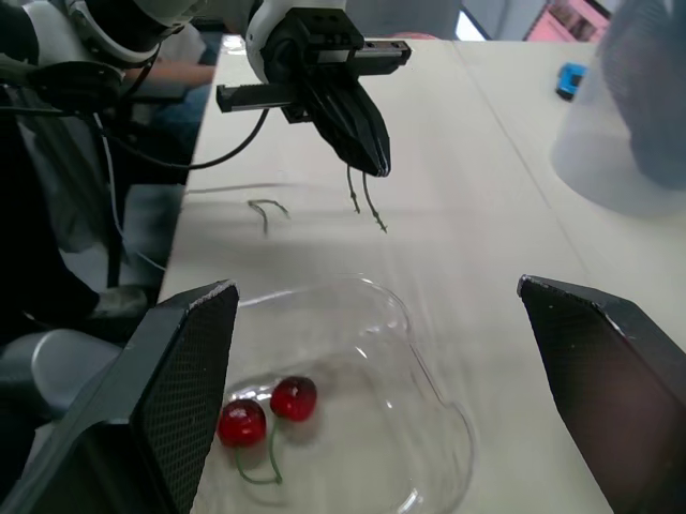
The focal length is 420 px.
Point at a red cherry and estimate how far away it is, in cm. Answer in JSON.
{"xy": [294, 396], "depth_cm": 27.7}
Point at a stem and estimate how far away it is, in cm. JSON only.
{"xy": [277, 479], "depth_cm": 26.5}
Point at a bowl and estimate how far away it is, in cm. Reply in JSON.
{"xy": [382, 447], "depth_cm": 28.1}
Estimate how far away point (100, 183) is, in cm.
93.7
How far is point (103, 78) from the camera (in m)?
0.315
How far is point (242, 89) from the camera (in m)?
0.233
